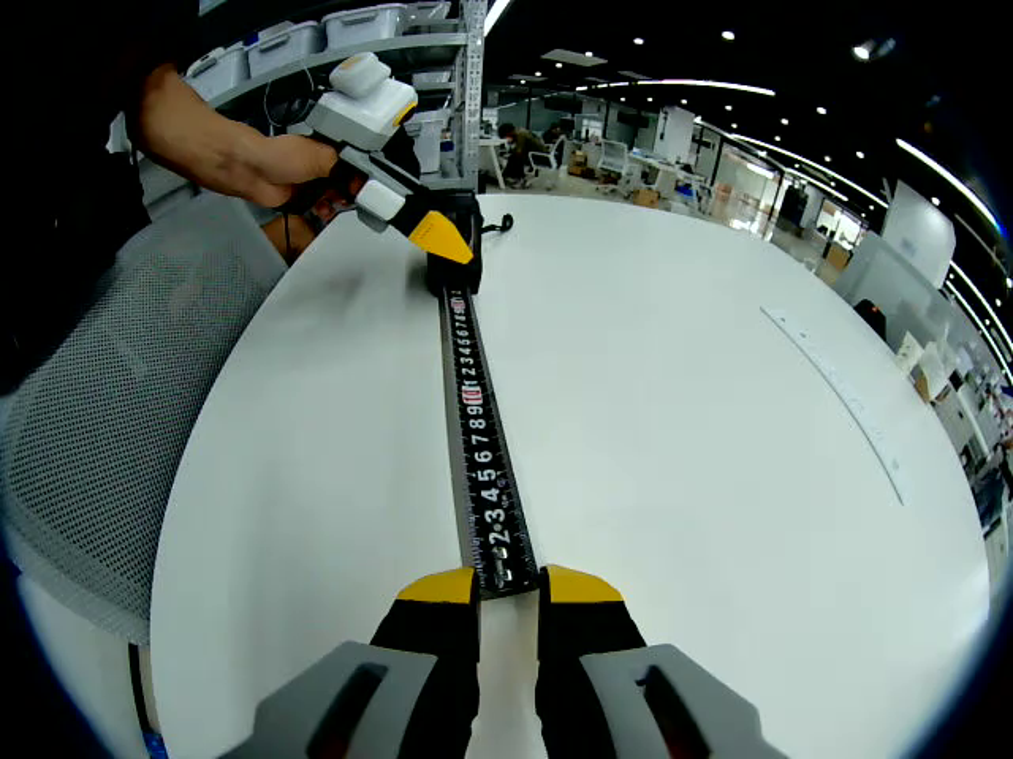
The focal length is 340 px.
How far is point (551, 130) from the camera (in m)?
3.709
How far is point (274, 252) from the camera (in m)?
0.316
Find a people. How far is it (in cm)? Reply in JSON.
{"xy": [523, 143], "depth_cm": 285.3}
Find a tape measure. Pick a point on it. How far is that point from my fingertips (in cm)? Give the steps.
Where the fingertips would meet: at (521, 556), depth ≈ 12.5 cm
Tape measure: at (491, 514), depth ≈ 12.9 cm
Forward = object depth − fingertip depth = 12.9 − 12.5 = 0.4 cm
Right of the fingertips ≈ -1.2 cm
Down from the fingertips ≈ -1.7 cm
Total distance = √(forward² + right² + down²) = √(0.4² + (-1.2)² + (-1.7)²) = 2.1 cm
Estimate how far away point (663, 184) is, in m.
3.385
